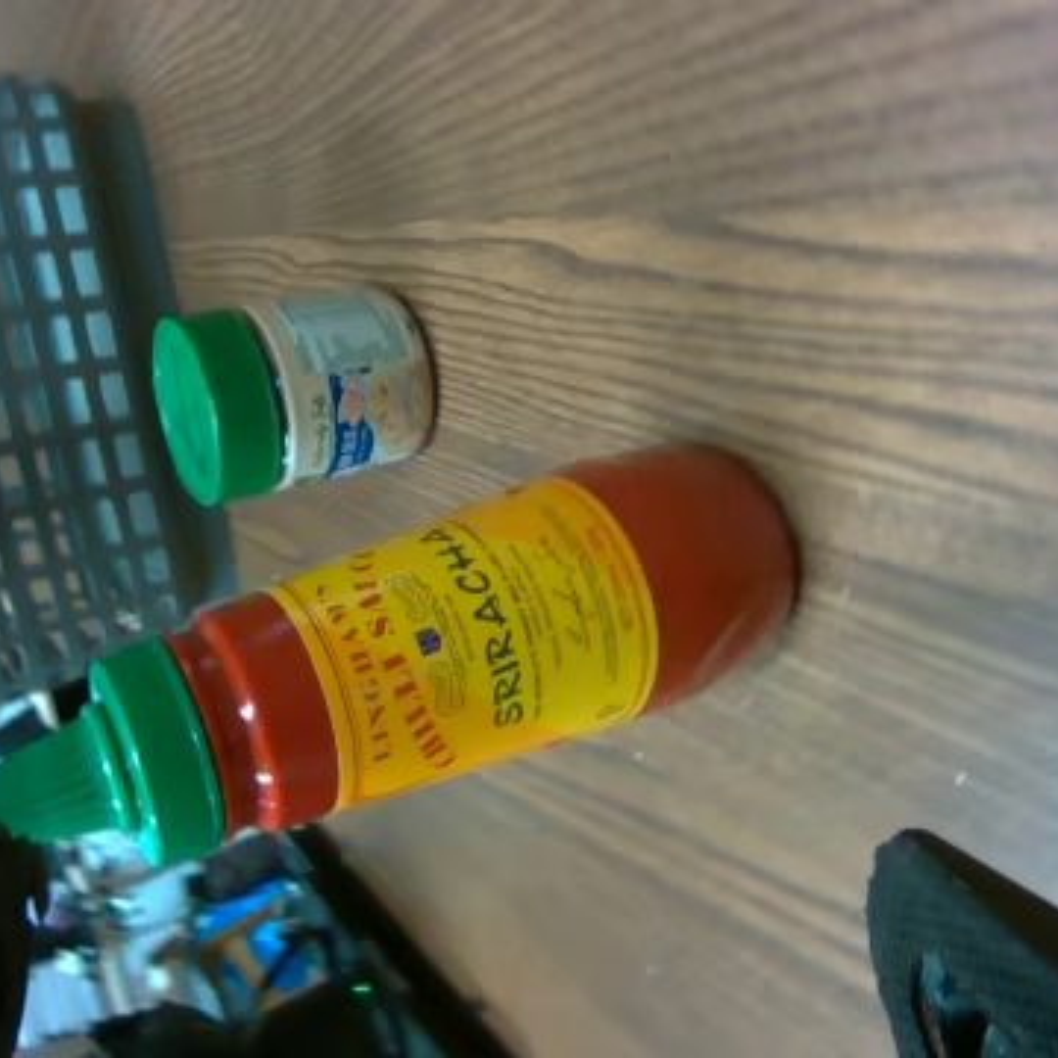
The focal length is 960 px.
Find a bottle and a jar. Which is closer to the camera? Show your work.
Bottle: pixel (530, 621), depth ≈ 19.1 cm
Jar: pixel (295, 386), depth ≈ 31.5 cm
Comparison: 19.1 < 31.5
Answer: bottle
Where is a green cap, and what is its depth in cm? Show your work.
Pixel: (218, 401)
Edge pixels: (198, 315), (238, 499)
Size in the image = √((238 - 198)² + (499 - 315)²) = 188 px
Physical size ≈ 6.2 cm
Distance = focal length × physical size / size in the image = 960 × 6.2 / 188 = 31.7 cm
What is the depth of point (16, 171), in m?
0.529
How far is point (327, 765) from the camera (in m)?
0.173
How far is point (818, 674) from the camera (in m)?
0.230
